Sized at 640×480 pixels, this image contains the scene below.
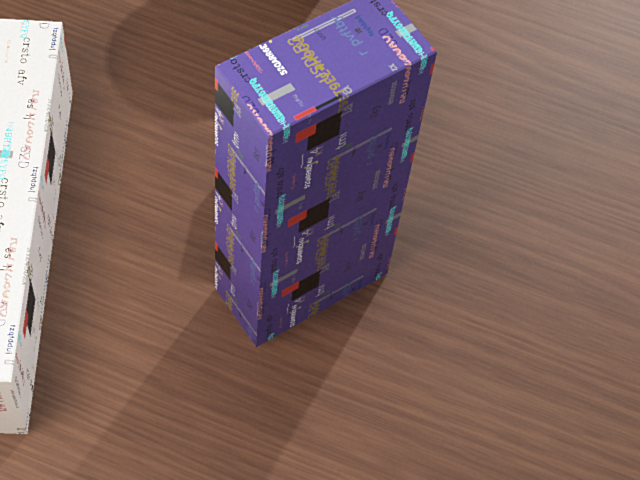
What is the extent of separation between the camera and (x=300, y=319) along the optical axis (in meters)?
0.73

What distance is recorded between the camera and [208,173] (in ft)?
2.55

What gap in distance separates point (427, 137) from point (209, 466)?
9.20 inches

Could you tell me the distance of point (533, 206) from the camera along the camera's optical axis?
2.557ft

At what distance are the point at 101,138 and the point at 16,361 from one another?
0.581 ft

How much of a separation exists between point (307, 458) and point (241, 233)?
12.5 cm

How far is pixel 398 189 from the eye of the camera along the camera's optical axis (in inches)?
26.42

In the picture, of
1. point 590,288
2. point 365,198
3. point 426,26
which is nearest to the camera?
point 365,198

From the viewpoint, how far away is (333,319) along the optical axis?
73.6 centimetres

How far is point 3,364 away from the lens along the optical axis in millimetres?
640

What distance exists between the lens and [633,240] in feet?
2.54

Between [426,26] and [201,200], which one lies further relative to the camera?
[426,26]

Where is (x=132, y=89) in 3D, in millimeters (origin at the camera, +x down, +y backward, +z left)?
(-87, -802, 108)

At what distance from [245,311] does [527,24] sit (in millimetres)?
271

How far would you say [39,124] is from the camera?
707mm

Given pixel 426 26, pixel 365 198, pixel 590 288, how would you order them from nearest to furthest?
1. pixel 365 198
2. pixel 590 288
3. pixel 426 26

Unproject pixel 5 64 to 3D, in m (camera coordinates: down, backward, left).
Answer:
(-0.092, -0.725, 0.164)

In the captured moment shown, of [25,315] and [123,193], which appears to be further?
[123,193]

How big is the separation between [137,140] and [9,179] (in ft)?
0.36

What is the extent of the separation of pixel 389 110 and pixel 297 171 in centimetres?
4.8

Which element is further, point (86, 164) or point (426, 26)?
point (426, 26)

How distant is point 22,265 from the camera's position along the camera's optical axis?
666 millimetres

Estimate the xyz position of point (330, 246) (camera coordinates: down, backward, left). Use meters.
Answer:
(0.003, -0.677, -0.005)
